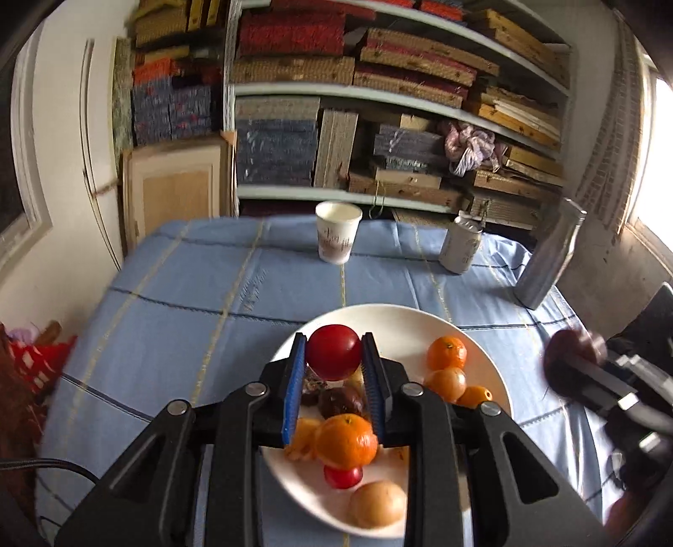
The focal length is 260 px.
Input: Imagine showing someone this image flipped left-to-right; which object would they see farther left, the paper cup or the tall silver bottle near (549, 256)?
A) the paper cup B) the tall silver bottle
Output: B
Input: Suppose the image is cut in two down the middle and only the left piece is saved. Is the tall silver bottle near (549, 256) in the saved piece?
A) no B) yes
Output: A
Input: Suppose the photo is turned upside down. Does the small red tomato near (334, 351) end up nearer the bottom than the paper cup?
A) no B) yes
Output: A
